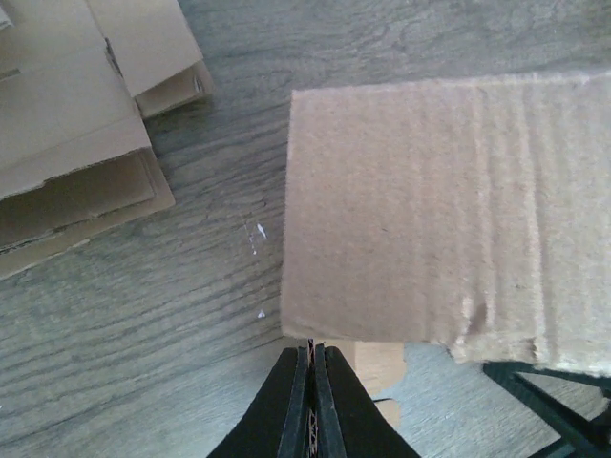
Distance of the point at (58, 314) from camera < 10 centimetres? nope
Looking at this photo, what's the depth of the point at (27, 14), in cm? 25.6 centimetres
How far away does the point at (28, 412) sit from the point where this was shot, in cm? 24.5 centimetres
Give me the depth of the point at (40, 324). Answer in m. 0.251 metres
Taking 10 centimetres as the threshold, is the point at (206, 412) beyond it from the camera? yep
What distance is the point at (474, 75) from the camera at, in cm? 34.6 centimetres
